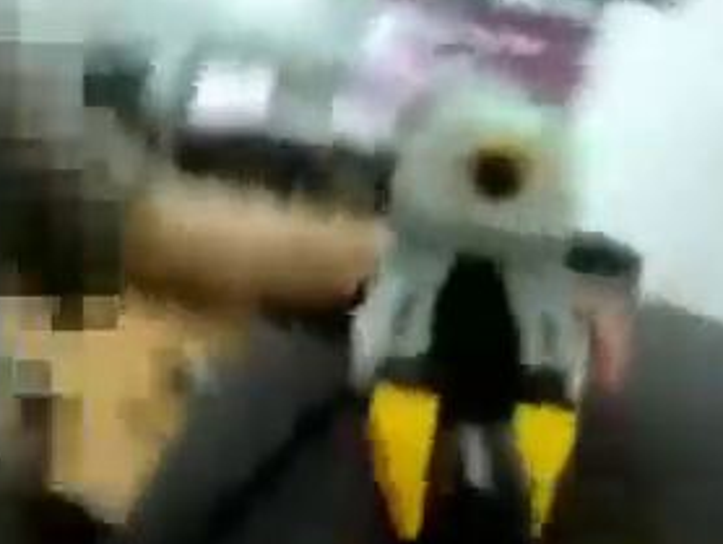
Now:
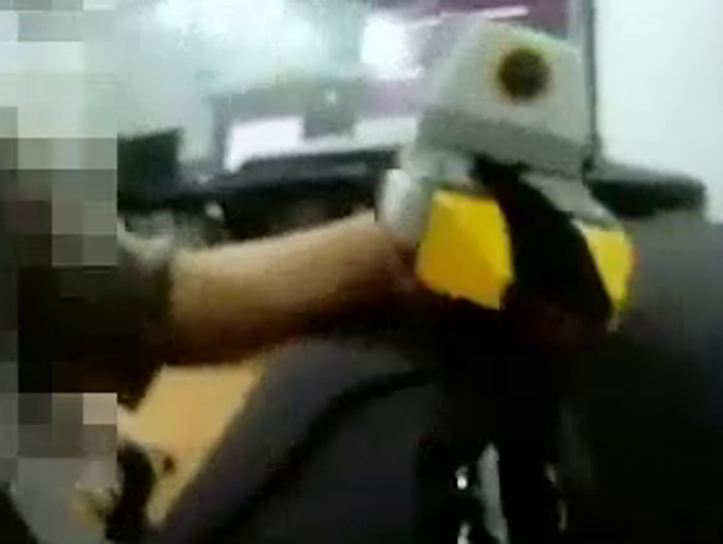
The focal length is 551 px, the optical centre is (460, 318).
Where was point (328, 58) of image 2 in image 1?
[322, 30]
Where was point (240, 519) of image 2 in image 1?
[207, 513]
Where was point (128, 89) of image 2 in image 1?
out of view
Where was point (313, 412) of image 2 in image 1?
[276, 409]
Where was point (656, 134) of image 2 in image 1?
[609, 194]
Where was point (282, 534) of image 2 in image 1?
[252, 539]
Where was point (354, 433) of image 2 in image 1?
[319, 442]
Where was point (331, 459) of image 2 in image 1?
[297, 466]
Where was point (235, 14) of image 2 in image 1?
out of view
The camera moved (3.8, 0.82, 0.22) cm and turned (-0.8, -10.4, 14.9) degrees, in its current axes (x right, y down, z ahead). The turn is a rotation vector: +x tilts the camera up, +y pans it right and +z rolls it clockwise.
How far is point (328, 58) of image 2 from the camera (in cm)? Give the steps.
Match in image 1: (322, 30)
Lens distortion: too large to triangulate
Depth by eye ≈ 239.7 cm
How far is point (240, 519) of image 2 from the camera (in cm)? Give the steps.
Match in image 1: (207, 513)
Lens distortion: too large to triangulate
Depth by eye ≈ 15.8 cm
